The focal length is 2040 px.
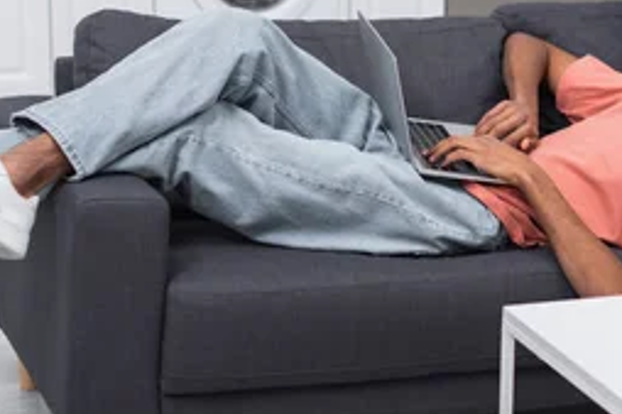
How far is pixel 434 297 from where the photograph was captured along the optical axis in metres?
3.04

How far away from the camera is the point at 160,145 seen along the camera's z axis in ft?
10.0

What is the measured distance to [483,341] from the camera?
10.1ft

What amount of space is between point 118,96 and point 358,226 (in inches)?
16.5

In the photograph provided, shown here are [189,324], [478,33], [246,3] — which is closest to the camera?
[189,324]

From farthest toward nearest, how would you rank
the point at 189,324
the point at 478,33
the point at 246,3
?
the point at 246,3 > the point at 478,33 > the point at 189,324

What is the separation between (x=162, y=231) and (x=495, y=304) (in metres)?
0.52

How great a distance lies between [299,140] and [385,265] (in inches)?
9.4

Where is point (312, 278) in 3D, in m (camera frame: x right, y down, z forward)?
(0.00, 0.10, 3.02)

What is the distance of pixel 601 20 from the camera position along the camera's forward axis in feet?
12.3

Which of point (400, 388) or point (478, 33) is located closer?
point (400, 388)

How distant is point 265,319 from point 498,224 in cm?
43

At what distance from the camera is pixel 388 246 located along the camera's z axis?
10.3 feet

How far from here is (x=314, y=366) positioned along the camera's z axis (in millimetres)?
3022

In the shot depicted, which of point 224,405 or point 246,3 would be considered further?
point 246,3

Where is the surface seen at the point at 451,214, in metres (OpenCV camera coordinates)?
(0.22, 0.01, 3.15)

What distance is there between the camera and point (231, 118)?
3.14 meters

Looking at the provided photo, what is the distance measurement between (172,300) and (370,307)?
0.96 ft

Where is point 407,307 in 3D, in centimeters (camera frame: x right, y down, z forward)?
(14, 15, 303)

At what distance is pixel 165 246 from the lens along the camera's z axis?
2963 mm

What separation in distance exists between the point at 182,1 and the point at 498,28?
196cm

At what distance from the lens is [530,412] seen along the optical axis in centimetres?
349

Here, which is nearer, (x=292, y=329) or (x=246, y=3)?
(x=292, y=329)
